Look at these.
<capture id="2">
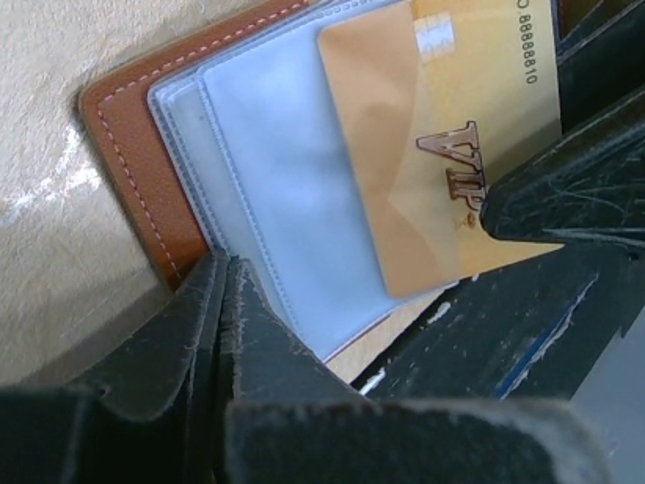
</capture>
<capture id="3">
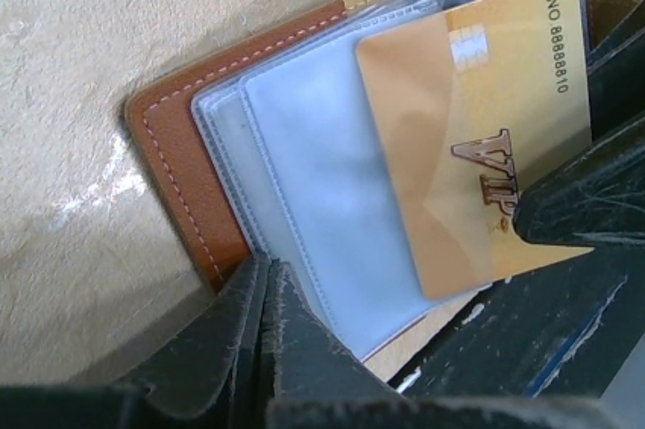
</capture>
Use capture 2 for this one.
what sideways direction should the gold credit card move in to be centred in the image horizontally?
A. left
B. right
A. left
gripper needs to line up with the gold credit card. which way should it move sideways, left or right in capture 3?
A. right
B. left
A. right
